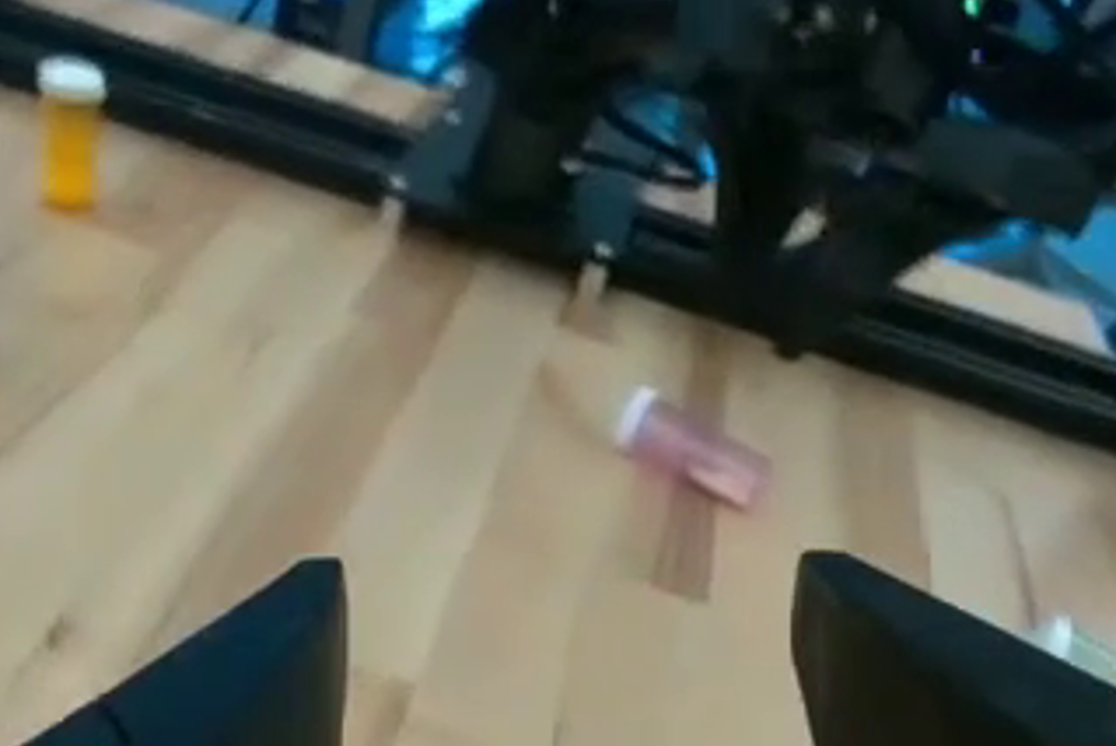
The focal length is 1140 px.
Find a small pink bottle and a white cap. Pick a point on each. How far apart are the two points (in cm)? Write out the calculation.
Small pink bottle: at (669, 439), depth ≈ 46.3 cm
White cap: at (71, 78), depth ≈ 48.7 cm
Difference across the image ≈ 29.7 cm
Depth difference = 48.7 - 46.3 = 2.4 cm
Total distance = √(difference across the image² + depth difference²) = √(29.7² + 2.4²) = 29.8 cm
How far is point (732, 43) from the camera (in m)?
0.38
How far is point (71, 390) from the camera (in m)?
0.42
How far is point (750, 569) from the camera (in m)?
0.43
